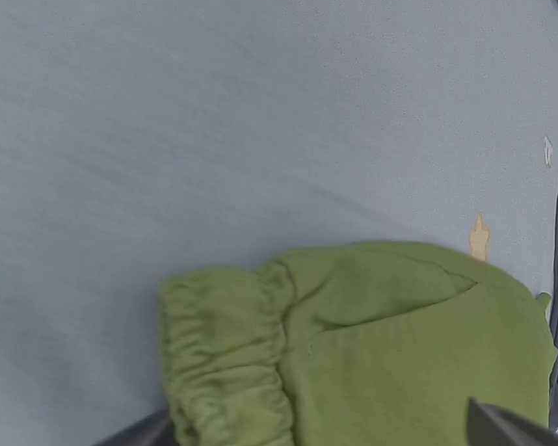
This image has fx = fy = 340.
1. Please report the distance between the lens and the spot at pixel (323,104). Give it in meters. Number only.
0.114
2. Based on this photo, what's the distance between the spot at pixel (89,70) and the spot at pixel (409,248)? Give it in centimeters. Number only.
12.9
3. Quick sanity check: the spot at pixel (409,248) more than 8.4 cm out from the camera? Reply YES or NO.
YES
